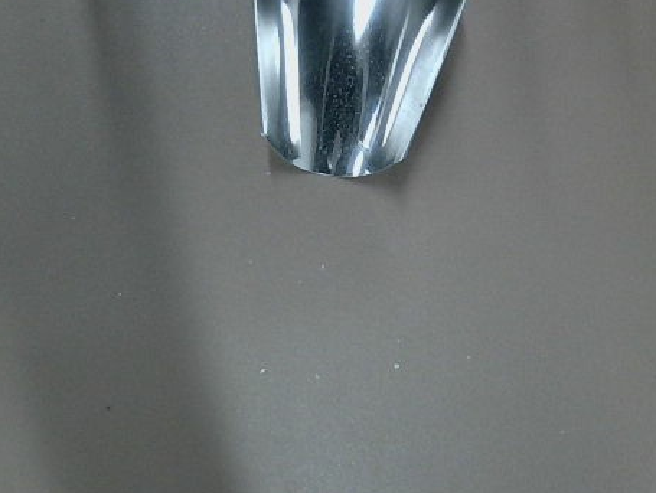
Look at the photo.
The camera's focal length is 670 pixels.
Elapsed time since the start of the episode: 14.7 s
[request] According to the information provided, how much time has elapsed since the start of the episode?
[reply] 14.7 s
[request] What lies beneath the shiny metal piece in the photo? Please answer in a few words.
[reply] A flat grey surface
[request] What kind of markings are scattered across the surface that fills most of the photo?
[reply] Small specks, mostly light
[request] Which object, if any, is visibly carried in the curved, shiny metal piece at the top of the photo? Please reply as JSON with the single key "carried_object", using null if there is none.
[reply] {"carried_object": null}
[request] what depth is the metal scoop @ (361, 32) at
In inches, please. Round it. Use a full sentence.
[reply] Looking through the camera, the metal scoop @ (361, 32) is about 12 inches away.
